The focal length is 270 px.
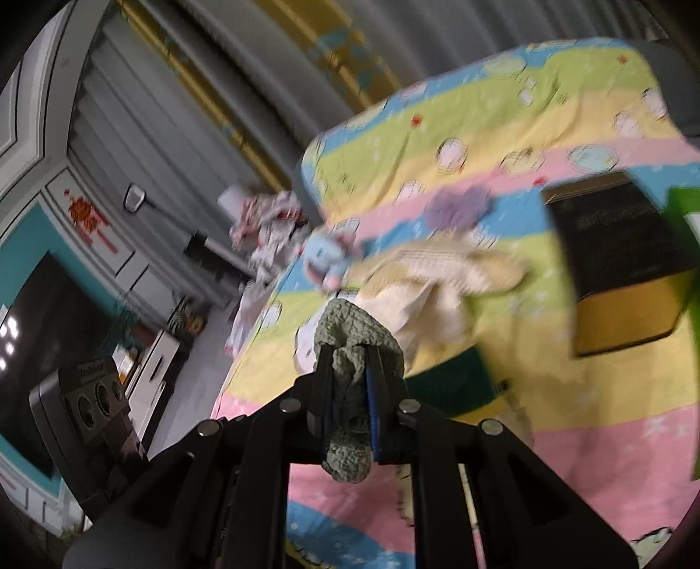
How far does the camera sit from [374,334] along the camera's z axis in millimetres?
123

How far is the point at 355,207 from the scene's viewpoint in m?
0.67

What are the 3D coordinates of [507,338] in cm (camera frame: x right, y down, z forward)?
(15.4, 5.1, 23.2)

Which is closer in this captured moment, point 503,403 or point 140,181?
point 503,403

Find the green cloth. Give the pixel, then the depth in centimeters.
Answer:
(357, 332), 12.3 centimeters

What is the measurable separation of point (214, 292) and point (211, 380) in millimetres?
805

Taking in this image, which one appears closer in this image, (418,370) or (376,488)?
(376,488)

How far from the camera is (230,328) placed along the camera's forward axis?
1.83m

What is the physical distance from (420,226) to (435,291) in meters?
0.23

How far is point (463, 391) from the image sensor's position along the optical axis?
194mm

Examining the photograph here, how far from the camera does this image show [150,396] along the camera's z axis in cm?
151.8

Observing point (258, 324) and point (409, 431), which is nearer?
point (409, 431)

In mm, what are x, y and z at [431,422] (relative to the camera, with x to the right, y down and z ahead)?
(22, 38, 67)

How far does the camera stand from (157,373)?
1630mm

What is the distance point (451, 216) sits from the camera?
0.37m

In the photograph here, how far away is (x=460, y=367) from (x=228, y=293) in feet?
6.99

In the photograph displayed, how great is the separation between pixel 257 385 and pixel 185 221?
1.61 metres

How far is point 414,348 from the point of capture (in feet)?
0.78
